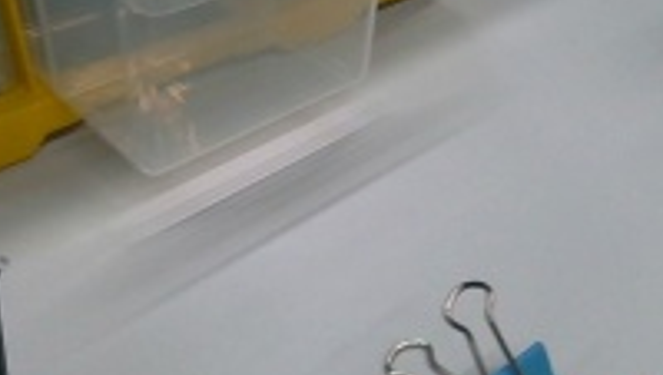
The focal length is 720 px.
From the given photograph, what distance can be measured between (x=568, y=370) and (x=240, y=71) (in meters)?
0.15

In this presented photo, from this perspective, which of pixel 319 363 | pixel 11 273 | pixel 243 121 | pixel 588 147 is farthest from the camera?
pixel 588 147

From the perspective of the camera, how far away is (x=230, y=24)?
246mm

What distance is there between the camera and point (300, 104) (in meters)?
0.29

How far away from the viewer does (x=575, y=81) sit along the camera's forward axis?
1.235 ft

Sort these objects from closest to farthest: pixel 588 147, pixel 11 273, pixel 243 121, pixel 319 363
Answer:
pixel 319 363 → pixel 11 273 → pixel 243 121 → pixel 588 147

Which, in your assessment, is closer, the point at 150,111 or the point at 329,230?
the point at 150,111

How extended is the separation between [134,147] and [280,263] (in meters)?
0.07

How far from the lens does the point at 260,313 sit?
0.24 m

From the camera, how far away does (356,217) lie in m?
0.29

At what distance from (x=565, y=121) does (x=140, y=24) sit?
21.1 cm

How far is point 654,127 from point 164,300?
241 mm

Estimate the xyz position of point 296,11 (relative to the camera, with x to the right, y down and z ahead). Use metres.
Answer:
(-0.013, -0.063, 0.265)

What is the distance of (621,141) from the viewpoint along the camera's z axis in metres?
0.34

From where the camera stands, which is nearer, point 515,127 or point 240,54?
point 240,54

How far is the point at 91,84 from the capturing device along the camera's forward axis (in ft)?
0.83

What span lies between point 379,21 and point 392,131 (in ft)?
0.36

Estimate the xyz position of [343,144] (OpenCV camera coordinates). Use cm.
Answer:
(0.4, -1.9, 32.3)

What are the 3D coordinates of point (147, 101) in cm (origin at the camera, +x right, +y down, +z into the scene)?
(-6.2, -2.8, 23.8)

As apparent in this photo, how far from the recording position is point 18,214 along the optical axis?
0.27 meters

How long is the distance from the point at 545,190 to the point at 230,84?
139 mm

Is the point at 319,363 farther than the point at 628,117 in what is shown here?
No

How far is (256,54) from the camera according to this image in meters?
0.26
